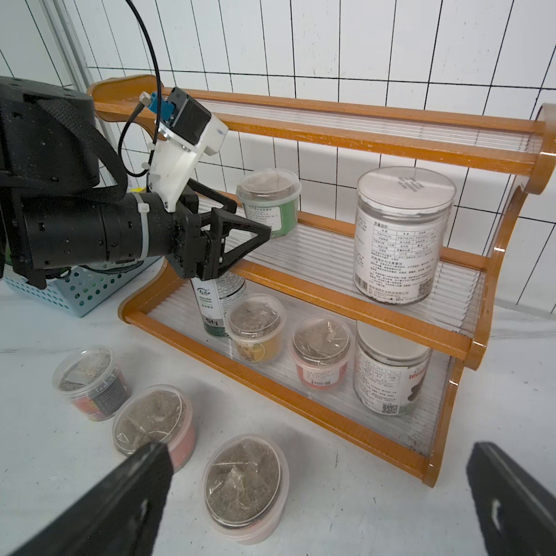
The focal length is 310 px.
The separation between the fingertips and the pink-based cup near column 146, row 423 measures 311 mm.
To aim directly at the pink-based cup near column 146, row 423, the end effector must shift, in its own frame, down.
